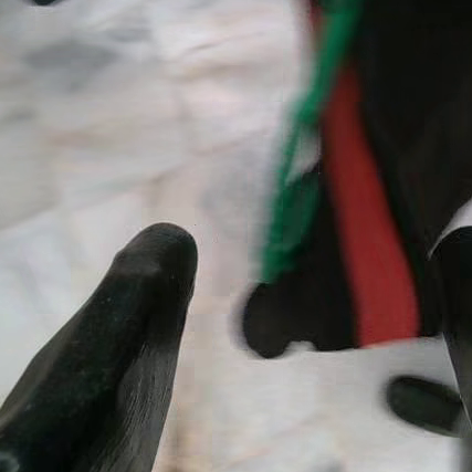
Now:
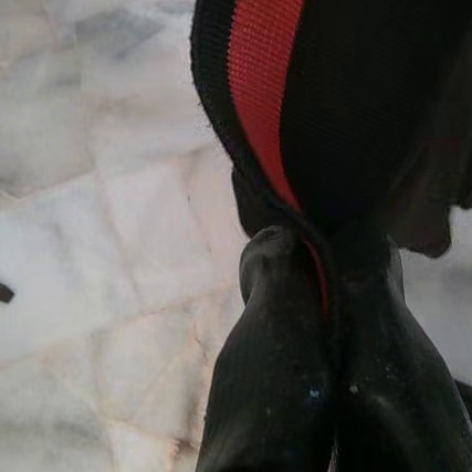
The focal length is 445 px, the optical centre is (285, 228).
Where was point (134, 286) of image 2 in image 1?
hidden
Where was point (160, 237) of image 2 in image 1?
hidden
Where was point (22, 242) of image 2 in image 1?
out of view
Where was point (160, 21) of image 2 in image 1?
[113, 50]
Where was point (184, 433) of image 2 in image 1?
[171, 464]
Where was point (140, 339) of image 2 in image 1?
hidden
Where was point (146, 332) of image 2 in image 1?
hidden
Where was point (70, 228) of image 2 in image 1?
[37, 266]
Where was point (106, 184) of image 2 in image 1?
[71, 218]
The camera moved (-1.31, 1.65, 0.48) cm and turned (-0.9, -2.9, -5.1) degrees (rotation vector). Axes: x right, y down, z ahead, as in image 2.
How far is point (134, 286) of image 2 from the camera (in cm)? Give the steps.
Match in image 1: hidden, so can't triangulate
Estimated depth ≈ 73.2 cm
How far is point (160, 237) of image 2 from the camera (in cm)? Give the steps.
Match in image 1: hidden, so can't triangulate
Estimated depth ≈ 74.2 cm
